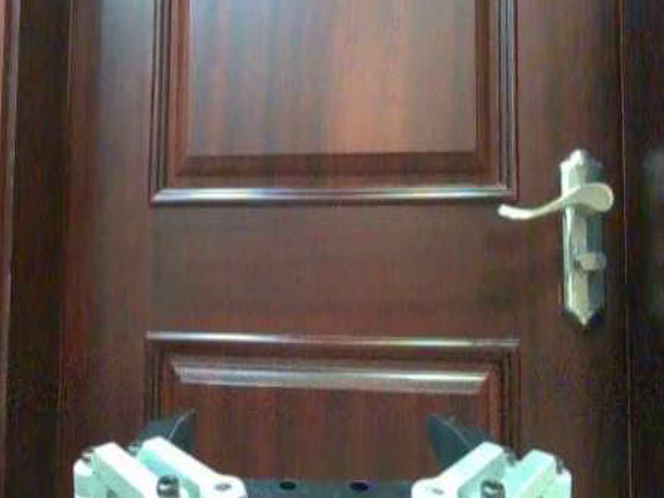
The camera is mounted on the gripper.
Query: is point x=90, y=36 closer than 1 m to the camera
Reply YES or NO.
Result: YES
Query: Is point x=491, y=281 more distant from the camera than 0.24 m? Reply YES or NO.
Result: YES
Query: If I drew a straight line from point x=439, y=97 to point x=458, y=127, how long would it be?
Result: It comes to 0.04 m.
